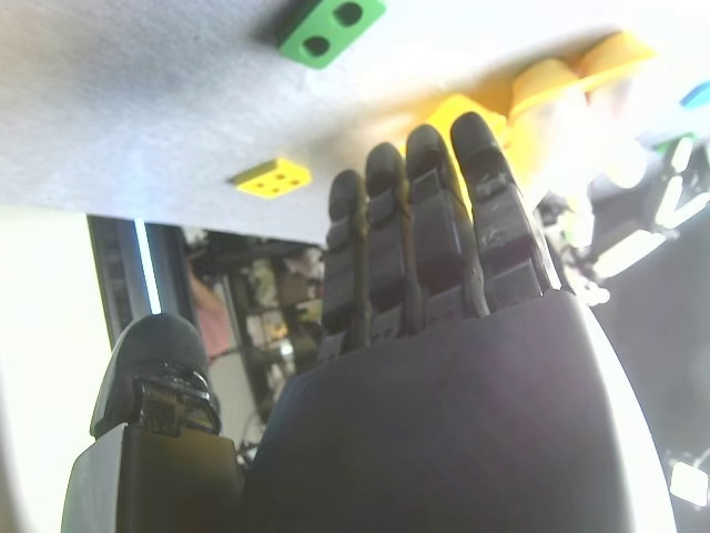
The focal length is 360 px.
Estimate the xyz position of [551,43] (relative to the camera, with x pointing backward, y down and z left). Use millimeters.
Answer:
(-214, -142, -102)

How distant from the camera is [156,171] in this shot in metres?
0.243

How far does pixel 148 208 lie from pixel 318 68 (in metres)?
0.200

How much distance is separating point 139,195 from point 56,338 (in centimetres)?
25.1

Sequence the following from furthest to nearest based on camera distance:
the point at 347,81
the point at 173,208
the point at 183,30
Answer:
the point at 173,208 → the point at 347,81 → the point at 183,30

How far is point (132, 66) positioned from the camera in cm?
15.4

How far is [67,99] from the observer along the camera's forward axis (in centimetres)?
16.1

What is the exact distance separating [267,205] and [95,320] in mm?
266

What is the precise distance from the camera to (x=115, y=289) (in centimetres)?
45.1

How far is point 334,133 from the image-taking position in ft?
0.833

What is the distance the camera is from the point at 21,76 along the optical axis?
0.467ft

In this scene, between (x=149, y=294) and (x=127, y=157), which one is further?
(x=149, y=294)

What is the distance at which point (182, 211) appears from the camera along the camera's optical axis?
316mm

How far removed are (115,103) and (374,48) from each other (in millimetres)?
128

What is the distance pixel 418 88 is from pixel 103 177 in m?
0.207

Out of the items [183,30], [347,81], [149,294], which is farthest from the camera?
[149,294]

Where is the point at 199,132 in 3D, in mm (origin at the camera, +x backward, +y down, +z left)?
(-213, -88, 106)

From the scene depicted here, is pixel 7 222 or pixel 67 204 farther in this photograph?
pixel 7 222

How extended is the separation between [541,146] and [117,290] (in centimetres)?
49.1

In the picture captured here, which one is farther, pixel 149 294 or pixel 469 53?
pixel 149 294

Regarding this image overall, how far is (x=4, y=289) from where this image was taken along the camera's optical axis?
36.0 centimetres

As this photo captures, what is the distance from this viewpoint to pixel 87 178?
8.96 inches

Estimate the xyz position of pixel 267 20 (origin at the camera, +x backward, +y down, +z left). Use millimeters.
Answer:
(-150, -109, 46)
